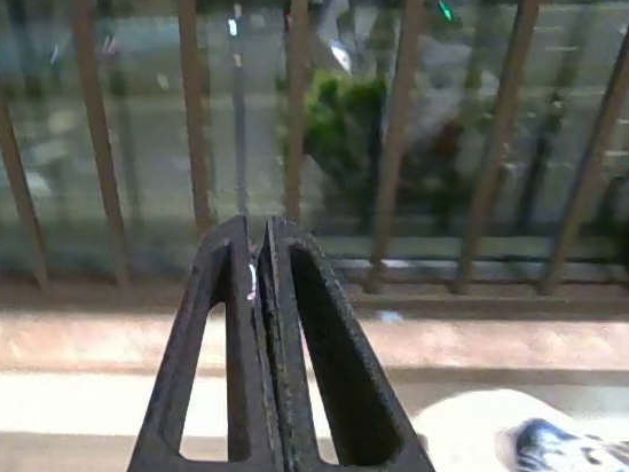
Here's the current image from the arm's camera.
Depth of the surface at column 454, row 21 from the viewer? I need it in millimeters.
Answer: 963 mm
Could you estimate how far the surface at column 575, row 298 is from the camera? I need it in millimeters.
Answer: 1210 mm
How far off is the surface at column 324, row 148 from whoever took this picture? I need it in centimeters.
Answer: 108.2 cm
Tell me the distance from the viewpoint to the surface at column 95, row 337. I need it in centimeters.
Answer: 114.0 cm
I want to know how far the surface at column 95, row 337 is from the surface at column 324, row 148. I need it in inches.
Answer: 18.2 in
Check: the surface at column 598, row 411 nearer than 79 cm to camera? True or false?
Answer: False
